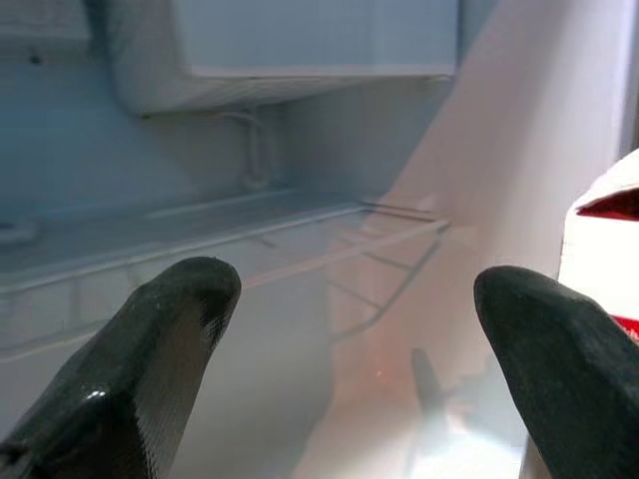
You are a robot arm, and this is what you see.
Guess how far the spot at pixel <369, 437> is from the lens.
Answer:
approximately 35.1 centimeters
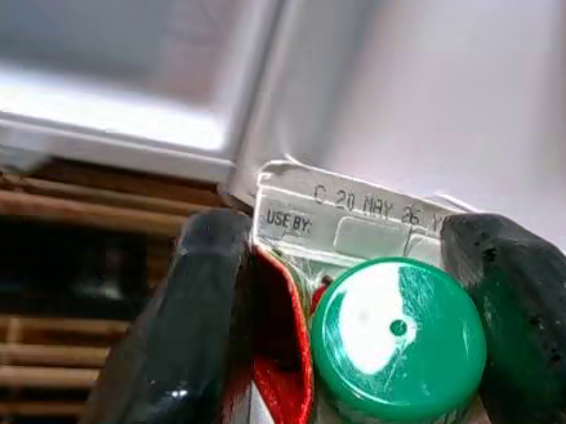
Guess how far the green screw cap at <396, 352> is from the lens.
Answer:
approximately 7.6 centimeters
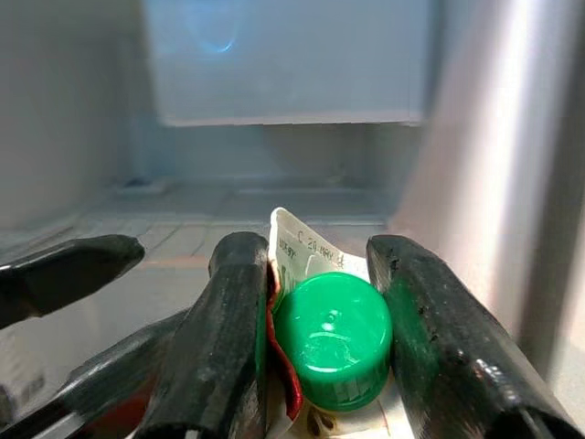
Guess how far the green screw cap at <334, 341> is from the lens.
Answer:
approximately 7.6 centimeters
